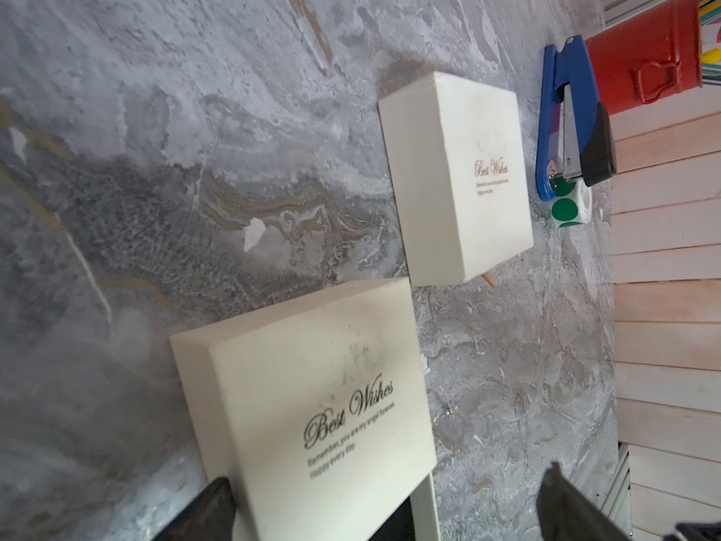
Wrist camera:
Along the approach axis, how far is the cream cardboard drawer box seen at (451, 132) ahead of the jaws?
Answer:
Approximately 11.1 centimeters
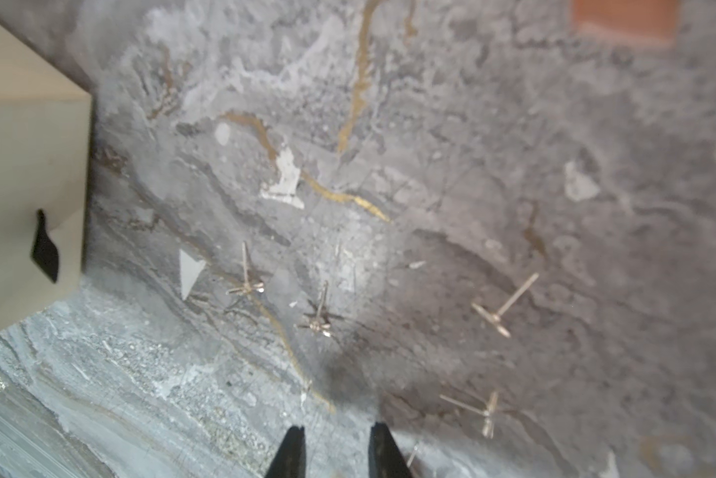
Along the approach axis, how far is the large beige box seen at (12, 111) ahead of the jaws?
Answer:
Approximately 1.8 centimeters
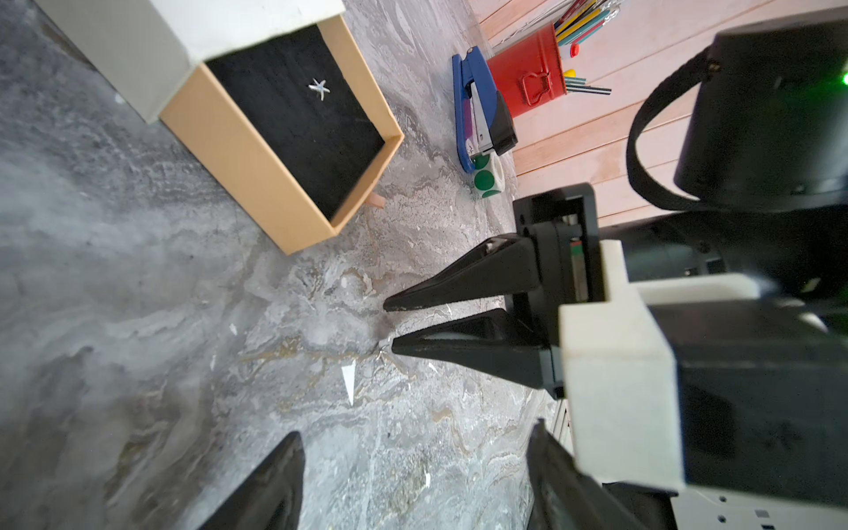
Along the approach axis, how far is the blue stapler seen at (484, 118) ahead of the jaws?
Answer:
Approximately 31.2 centimeters
